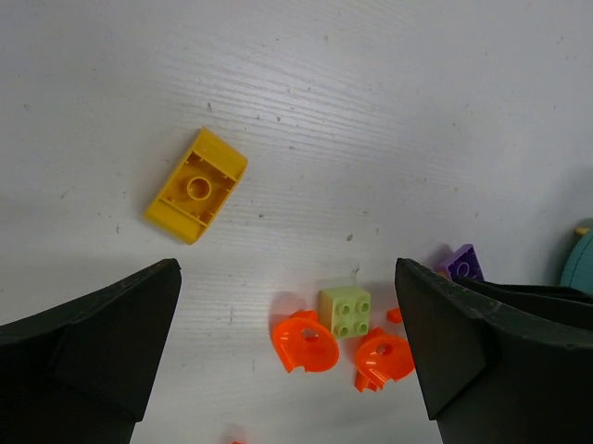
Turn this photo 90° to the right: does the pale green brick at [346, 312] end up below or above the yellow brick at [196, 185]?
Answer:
Below.
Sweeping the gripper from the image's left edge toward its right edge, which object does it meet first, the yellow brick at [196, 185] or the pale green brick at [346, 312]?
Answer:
The yellow brick.
